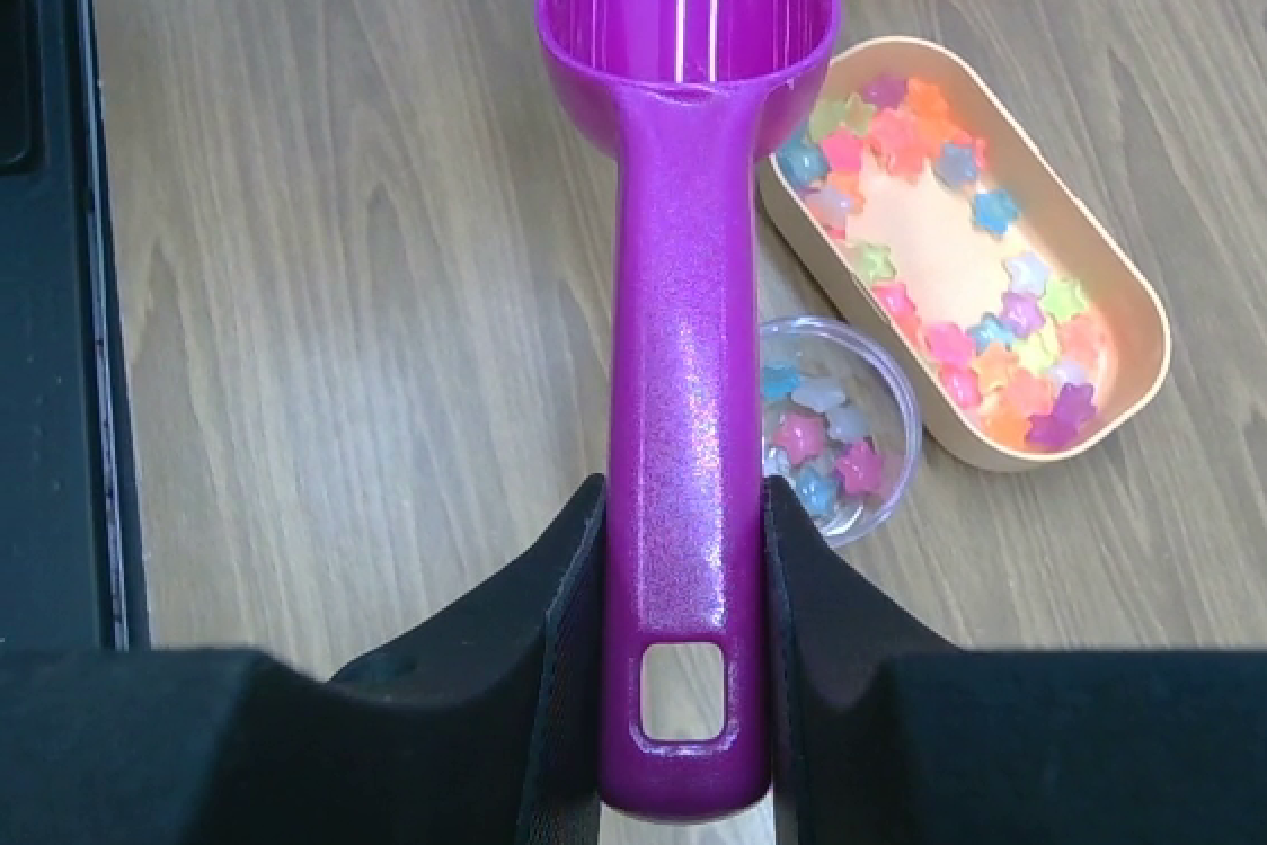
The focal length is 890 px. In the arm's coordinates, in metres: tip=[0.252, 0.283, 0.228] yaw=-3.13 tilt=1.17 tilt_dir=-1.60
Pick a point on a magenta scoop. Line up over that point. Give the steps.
Magenta scoop: at (684, 285)
Going straight down, the gripper lands at: (689, 495)
Error right in the image ≈ -0.002 m
Error up in the image ≈ 0.029 m
Image right, in the arm's axes = (cos(yaw), sin(yaw)) = (cos(-3.13), sin(-3.13)) = (-1.000, -0.012)
Image up, in the arm's axes = (-sin(yaw), cos(yaw)) = (0.012, -1.000)
Move = error right × image right + error up × image up = -0.002 × (-1.000, -0.012) + 0.029 × (0.012, -1.000) = (0.002, -0.029) m
Target = tip + move = (0.252, 0.283) + (0.002, -0.029) = (0.254, 0.254) m
Distance to move = √(0.002² + (-0.029)²) = 0.029 m
Lined up before the move (within 0.02 m)? 0.029 ≥ 0.02, so no
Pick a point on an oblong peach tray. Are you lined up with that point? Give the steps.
Oblong peach tray: at (1126, 285)
Going straight down, the gripper lands at: (689, 495)
Error right in the image ≈ 0.191 m
Error up in the image ≈ 0.118 m
Image right, in the arm's axes = (cos(yaw), sin(yaw)) = (cos(-3.13), sin(-3.13)) = (-1.000, -0.012)
Image up, in the arm's axes = (-sin(yaw), cos(yaw)) = (0.012, -1.000)
Move = error right × image right + error up × image up = 0.191 × (-1.000, -0.012) + 0.118 × (0.012, -1.000) = (-0.190, -0.120) m
Target = tip + move = (0.252, 0.283) + (-0.190, -0.120) = (0.062, 0.163) m
Distance to move = √((-0.190)² + (-0.120)²) = 0.225 m
Lined up (within 0.02 m)? 0.225 ≥ 0.02, so no
